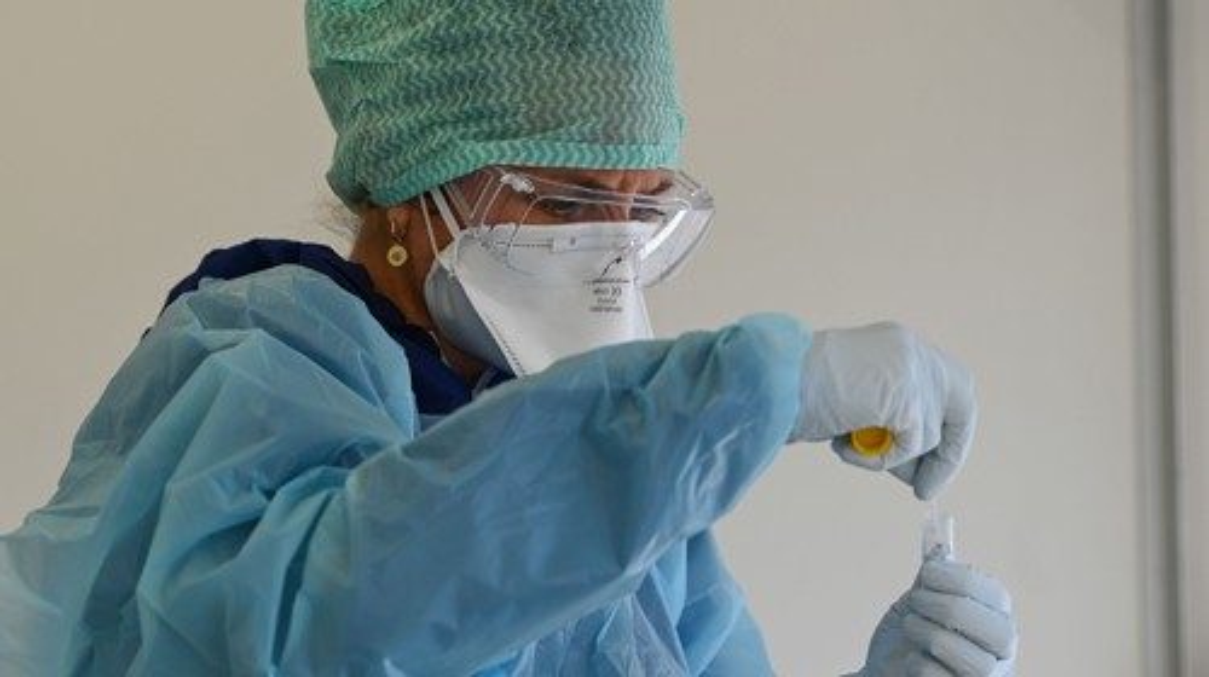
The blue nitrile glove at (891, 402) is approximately 0.10m in width.
